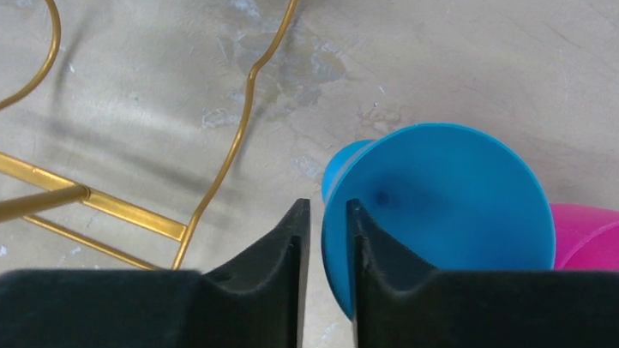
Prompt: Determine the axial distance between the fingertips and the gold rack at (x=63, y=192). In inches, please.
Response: Roughly 1.7 in

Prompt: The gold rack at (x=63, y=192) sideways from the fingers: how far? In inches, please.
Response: Left: 6.1 in

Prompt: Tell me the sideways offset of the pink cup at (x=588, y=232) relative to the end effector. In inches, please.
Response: Right: 3.8 in

